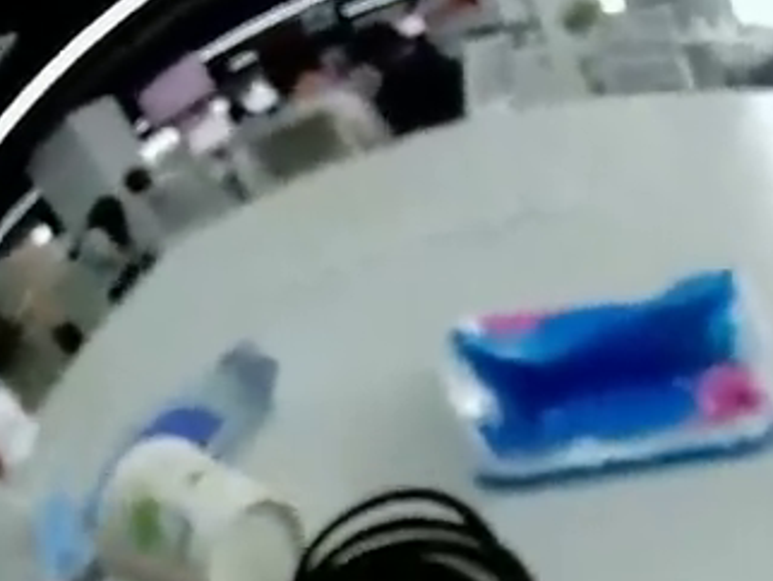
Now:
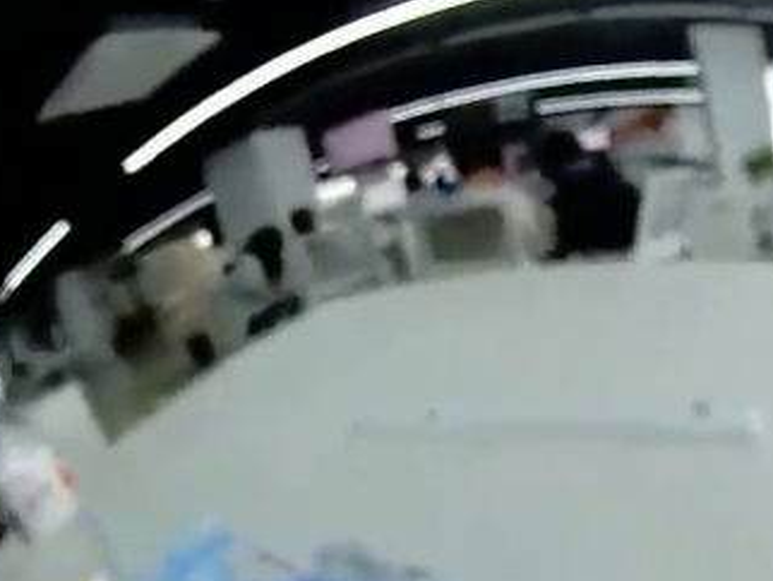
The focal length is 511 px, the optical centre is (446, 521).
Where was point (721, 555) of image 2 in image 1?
[544, 289]
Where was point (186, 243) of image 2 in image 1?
[26, 245]
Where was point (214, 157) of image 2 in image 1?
[34, 152]
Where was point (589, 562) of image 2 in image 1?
[447, 319]
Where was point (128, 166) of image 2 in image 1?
out of view
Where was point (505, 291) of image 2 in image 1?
[345, 178]
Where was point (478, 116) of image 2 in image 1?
[288, 34]
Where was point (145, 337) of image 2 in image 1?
[11, 348]
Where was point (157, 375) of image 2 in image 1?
[34, 375]
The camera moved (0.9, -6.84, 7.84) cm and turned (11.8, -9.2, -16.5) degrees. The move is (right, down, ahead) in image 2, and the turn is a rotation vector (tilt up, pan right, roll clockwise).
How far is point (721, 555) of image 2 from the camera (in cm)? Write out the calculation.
Same point in image 1: (544, 289)
Lens distortion: too large to triangulate
Depth by eye: about 20.7 cm
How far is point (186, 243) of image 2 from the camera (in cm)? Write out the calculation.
Same point in image 1: (26, 245)
Lens distortion: too large to triangulate
Depth by eye: about 379.6 cm
